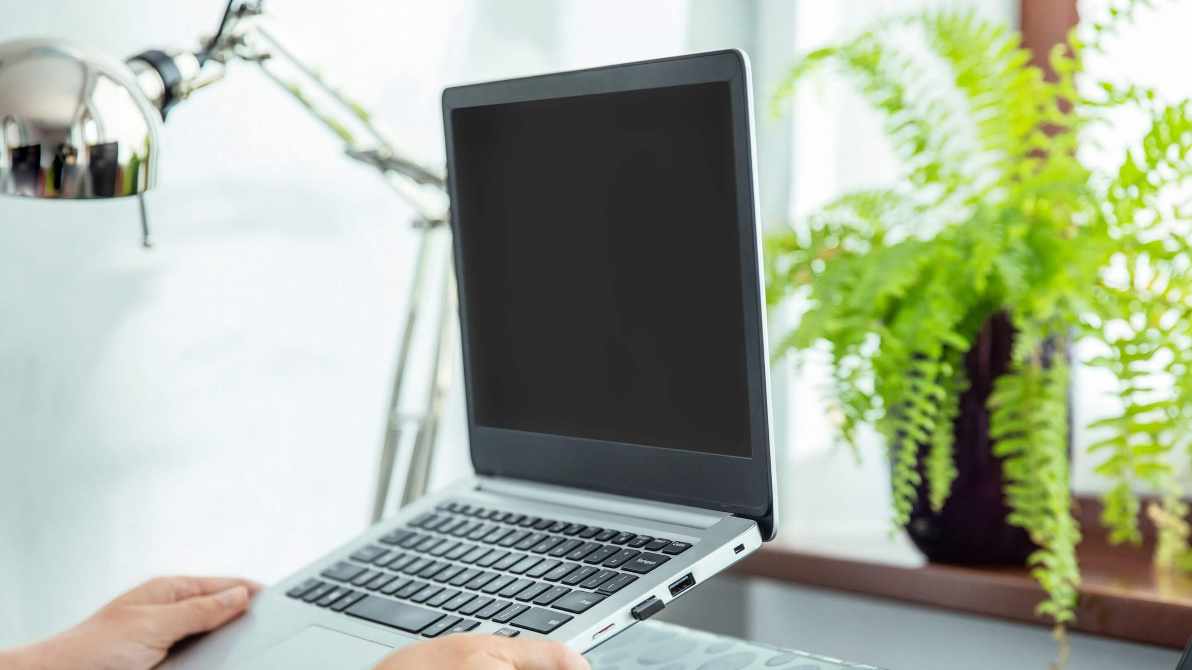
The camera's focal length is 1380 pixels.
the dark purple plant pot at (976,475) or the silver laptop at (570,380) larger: The silver laptop
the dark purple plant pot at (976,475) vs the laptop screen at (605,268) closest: The laptop screen
